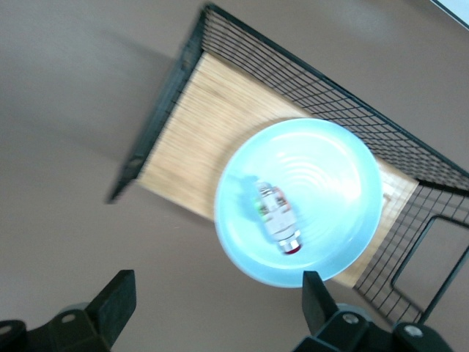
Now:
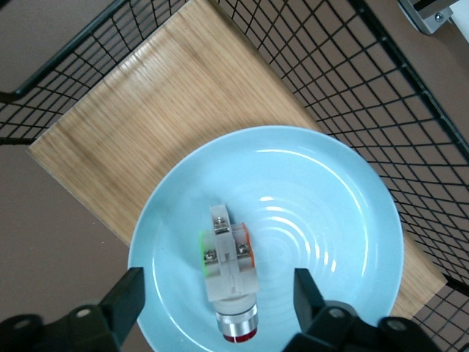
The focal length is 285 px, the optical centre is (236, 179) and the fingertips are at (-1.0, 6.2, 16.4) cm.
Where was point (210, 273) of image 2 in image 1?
[266, 219]
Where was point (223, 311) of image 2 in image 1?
[279, 238]
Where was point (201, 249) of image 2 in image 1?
[256, 208]
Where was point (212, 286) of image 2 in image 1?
[269, 226]
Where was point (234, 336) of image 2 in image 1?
[289, 250]
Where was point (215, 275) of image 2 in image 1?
[269, 219]
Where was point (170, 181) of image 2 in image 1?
[227, 175]
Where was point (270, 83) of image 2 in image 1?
[266, 93]
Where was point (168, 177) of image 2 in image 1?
[225, 172]
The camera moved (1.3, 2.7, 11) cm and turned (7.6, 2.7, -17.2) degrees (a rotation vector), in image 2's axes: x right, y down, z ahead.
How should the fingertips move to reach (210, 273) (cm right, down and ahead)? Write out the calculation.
Match in image 1: (266, 219)
Lens distortion: small
With the camera's turn undone = (266, 219) rotated by (-7.6, -2.7, 17.2) degrees = (234, 263)
Shift in x = 234 - 210 = 24 px
Pixels from centre = 234 - 236 = -2 px
Depth = (focal length · move right - pixels from centre · move ahead) / shift = (285 · 1.3 - (-2) · 11) / 24 = (370.5 - (-22)) / 24 = 392.5 / 24 = 16.4 cm
Right of the camera = (x - centre x) · depth / focal length = (210 - 236) · 16.4 / 285 = -1.5 cm
Down from the camera = (y - centre y) · depth / focal length = (273 - 179) · 16.4 / 285 = 5.4 cm
From the fingertips = (right, down, depth) - fingertips = (-1.5, 5.4, 16.4) - (-1.0, 6.2, 16.4) = (-0.5, -0.8, 0.0) cm
Is that point where the fingertips would close? yes
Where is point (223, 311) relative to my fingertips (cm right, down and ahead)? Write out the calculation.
Match in image 1: (279, 238)
Lens distortion: small
With the camera's turn undone = (279, 238) rotated by (-7.6, -2.7, 17.2) degrees = (241, 286)
Shift in y = 286 - 311 = -25 px
Pixels from centre = 286 - 179 = 107 px
Depth = (focal length · move down - pixels from centre · move ahead) / shift = (285 · 2.7 - 107 · 11) / (-25) = (769.5 - 1177) / (-25) = -407.5 / (-25) = 16.3 cm
Right of the camera = (x - centre x) · depth / focal length = (223 - 236) · 16.3 / 285 = -0.7 cm
Down from the camera = (y - centre y) · depth / focal length = (311 - 179) · 16.3 / 285 = 7.5 cm
From the fingertips = (right, down, depth) - fingertips = (-0.7, 7.5, 16.3) - (-1.0, 6.2, 16.4) = (0.3, 1.3, -0.1) cm
Is that point where the fingertips would close? maybe
